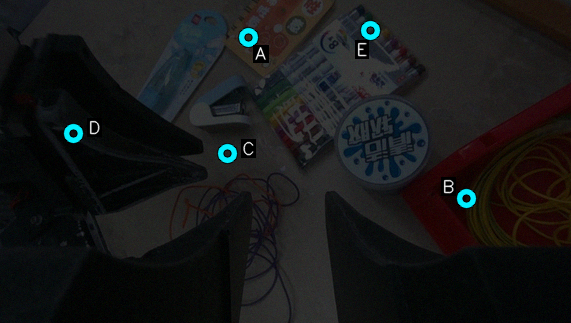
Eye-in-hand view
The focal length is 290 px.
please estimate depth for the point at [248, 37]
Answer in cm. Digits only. 31.4
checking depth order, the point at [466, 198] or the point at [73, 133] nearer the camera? point at [73, 133]
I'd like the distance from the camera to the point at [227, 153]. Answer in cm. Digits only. 31.3
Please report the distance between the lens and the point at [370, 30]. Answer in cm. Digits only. 27.2
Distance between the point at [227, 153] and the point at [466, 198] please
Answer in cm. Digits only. 22.4
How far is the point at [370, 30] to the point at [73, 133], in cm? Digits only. 24.8
